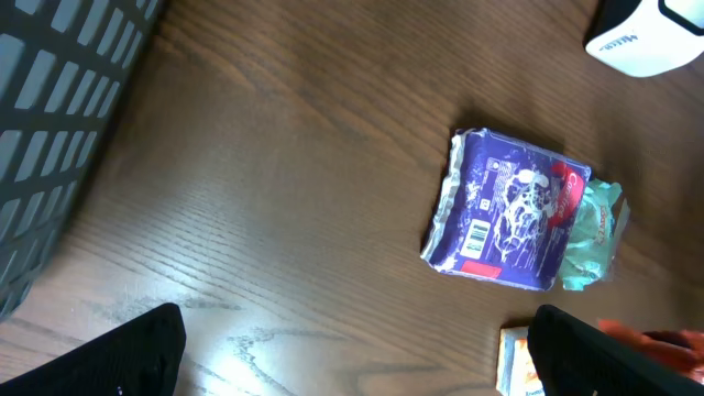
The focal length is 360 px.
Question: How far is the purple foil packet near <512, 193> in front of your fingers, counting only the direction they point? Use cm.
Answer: 20.3 centimetres

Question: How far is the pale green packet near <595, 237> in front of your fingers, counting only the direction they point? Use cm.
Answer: 22.7 centimetres

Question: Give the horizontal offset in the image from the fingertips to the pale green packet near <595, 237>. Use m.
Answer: Right 0.237 metres

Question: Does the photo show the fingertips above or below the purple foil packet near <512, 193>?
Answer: Below

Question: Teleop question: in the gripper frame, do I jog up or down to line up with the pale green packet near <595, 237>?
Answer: Down

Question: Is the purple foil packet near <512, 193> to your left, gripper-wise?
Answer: No

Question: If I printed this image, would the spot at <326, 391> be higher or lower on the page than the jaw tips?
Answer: Lower

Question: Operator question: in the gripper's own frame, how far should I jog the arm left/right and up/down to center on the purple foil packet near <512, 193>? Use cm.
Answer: Right 13.3 centimetres, then down 5.6 centimetres

